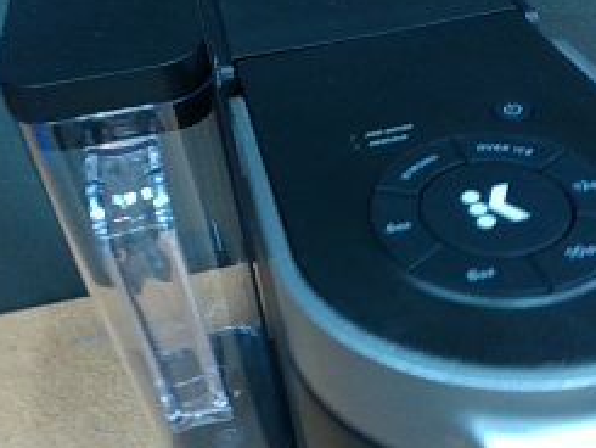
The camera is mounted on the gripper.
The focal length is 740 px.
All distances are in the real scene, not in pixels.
Measured point to point, the point at 519,293 and the point at 115,225 are 0.156 m apart.
The point at 575,273 sits 0.172 m from the camera.
The distance between the lens and the point at 319,376 is 0.184 m.
From the look of it, the point at 519,293 is 0.169 m from the camera.
The camera is separated from the point at 115,225 by 0.271 m.
Depth-wise, of the point at 465,361 and the point at 585,93, the nearer is the point at 465,361.
The photo places the point at 366,101 at a depth of 0.239 m.
